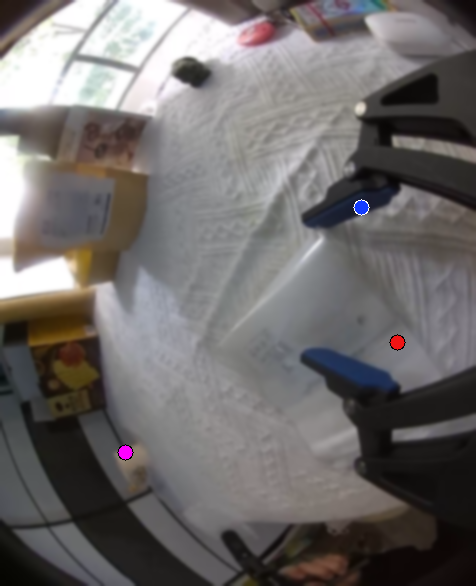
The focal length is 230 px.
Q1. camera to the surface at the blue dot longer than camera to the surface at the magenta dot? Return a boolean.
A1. False

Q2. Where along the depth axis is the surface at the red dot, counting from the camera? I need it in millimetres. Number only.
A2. 101

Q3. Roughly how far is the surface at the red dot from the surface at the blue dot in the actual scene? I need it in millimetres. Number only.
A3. 76

